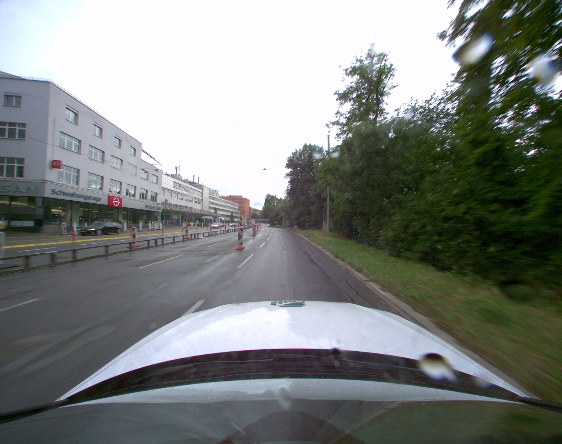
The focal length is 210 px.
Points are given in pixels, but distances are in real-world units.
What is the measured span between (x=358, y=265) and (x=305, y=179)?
84.8ft

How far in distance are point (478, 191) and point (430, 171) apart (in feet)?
16.5

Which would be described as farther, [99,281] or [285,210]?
[285,210]

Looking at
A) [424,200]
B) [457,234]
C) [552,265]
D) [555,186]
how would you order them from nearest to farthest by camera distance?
[555,186] → [552,265] → [457,234] → [424,200]

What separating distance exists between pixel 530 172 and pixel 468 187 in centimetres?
159

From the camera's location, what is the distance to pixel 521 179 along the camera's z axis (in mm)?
6227

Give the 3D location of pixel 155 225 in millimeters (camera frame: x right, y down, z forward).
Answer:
(-22609, 830, 36693)

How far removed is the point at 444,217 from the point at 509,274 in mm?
2174

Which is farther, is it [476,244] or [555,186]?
[476,244]

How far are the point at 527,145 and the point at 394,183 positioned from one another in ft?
14.6

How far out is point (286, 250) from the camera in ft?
38.2

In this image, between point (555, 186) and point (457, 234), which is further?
point (457, 234)

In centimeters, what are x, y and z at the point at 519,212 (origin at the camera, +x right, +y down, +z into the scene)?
(638, -22, 573)

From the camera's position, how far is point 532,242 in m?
5.32

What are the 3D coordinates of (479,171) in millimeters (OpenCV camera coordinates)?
(6679, -1661, 7227)

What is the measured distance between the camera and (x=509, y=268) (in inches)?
225

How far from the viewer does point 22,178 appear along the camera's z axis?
23.6 m

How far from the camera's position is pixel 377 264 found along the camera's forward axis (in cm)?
651

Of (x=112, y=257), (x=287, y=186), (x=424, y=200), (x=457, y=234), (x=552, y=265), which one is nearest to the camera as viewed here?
(x=552, y=265)

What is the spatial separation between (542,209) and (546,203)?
7.0 inches

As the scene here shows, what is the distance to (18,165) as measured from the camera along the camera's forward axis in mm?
26978

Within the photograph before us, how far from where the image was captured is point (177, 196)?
79.6 m

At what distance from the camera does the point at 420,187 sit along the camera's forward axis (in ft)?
29.0
